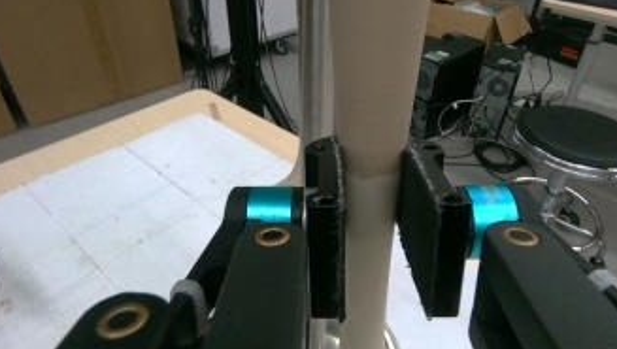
Operator: Based on this photo, what's the distance between the spot at <197, 125> and the spot at <246, 89> in feet? Reply in plain English.
Robot: The Euclidean distance from the spot at <197, 125> to the spot at <246, 89> measures 3.2 feet.
Operator: So how far is the spot at <4, 68> from the spot at <85, 216> in feet? Reply in plain English.
Robot: Between the spot at <4, 68> and the spot at <85, 216>, the distance is 5.2 feet.
Operator: what is distance of the spot at <4, 68> to the camera
In feet, please. Reply in plain English.
Robot: The depth of the spot at <4, 68> is 5.4 feet.
Operator: What's the distance to the spot at <197, 125> from the camera position in feet? Reply in plain English.
Robot: Looking through the camera, the spot at <197, 125> is about 2.1 feet away.
Operator: What distance separates the spot at <451, 83> from the camera in feet? Reply in plain English.
Robot: The distance from the camera to the spot at <451, 83> is 5.5 feet.
Operator: At what distance from the camera does the spot at <523, 93> appear in feet? Reply in plain English.
Robot: In this image, the depth of the spot at <523, 93> is roughly 6.8 feet.
